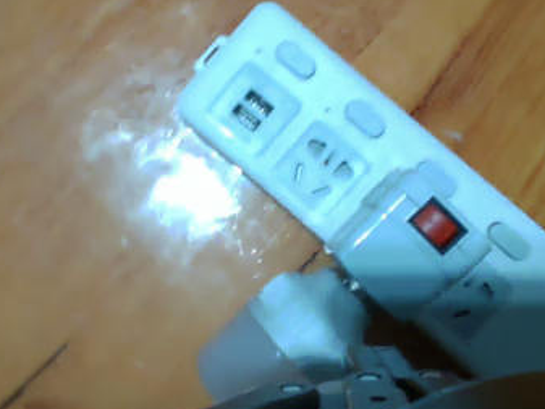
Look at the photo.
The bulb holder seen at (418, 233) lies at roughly 0.269 metres from the camera.
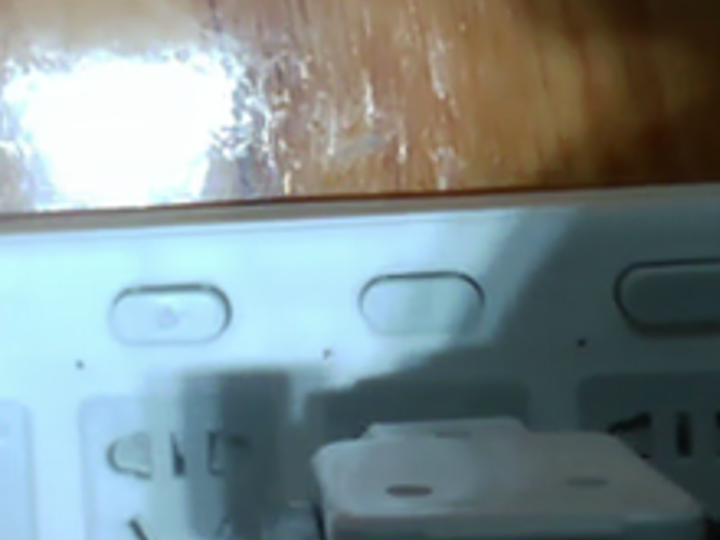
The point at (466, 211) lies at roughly 0.248 metres from the camera.
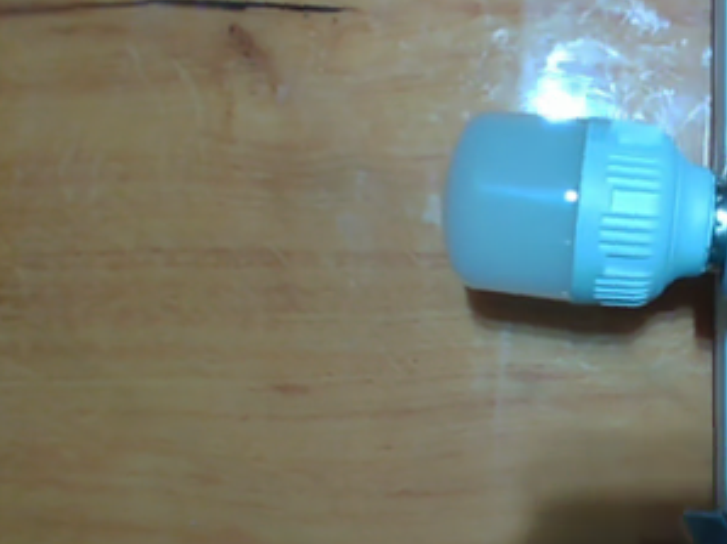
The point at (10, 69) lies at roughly 0.393 metres from the camera.
